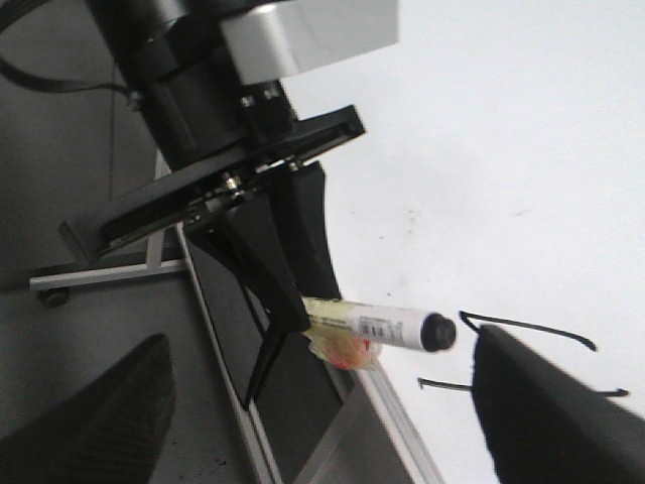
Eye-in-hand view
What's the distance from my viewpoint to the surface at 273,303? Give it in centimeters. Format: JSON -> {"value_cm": 22.5}
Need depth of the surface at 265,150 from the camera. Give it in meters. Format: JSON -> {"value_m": 0.211}
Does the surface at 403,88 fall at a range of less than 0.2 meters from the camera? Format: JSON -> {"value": false}
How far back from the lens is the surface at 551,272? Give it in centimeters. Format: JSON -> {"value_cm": 34.2}
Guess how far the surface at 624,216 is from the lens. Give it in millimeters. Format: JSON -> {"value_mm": 338}
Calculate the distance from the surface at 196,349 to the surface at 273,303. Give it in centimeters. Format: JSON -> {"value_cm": 113.3}
